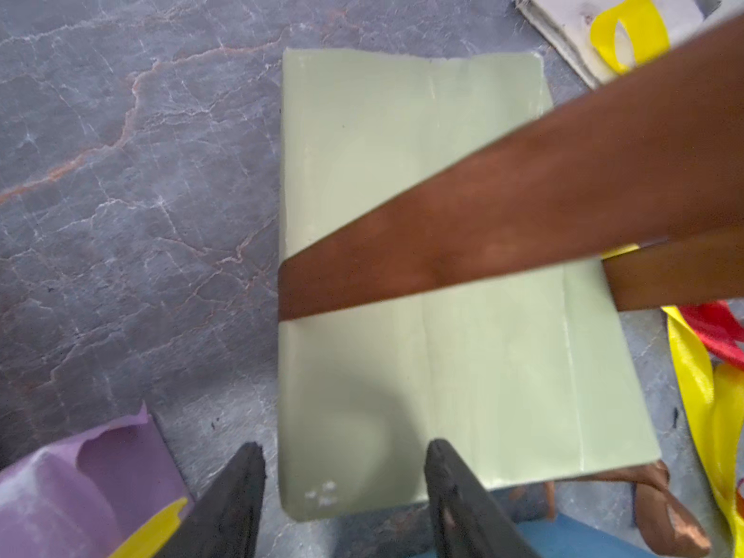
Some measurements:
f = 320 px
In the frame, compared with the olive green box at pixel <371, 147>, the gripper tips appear lower.
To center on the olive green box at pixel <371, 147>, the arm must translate right.
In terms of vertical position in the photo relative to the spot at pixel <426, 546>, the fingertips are further up.
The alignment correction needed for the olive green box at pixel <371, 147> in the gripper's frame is 12 millimeters to the right and 76 millimeters up.
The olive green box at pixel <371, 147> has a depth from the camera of 119 millimeters.
